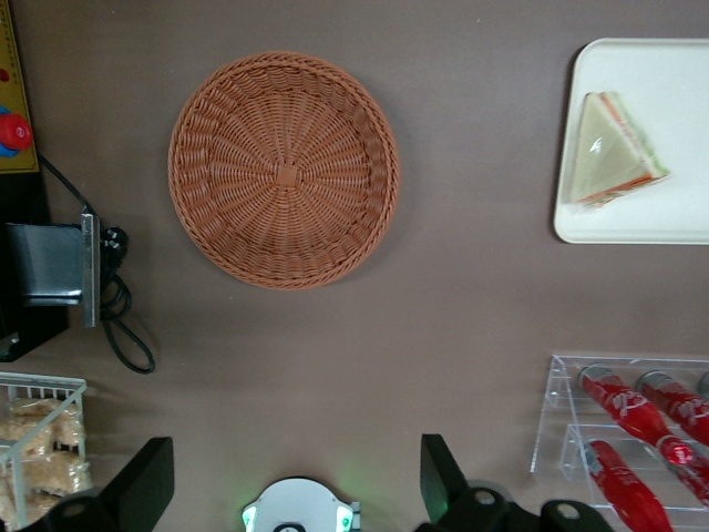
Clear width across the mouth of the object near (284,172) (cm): 27.5
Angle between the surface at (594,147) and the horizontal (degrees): 3
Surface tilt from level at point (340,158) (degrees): 5
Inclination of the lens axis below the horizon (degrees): 76
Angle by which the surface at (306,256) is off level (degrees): 40
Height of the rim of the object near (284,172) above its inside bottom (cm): 4.5
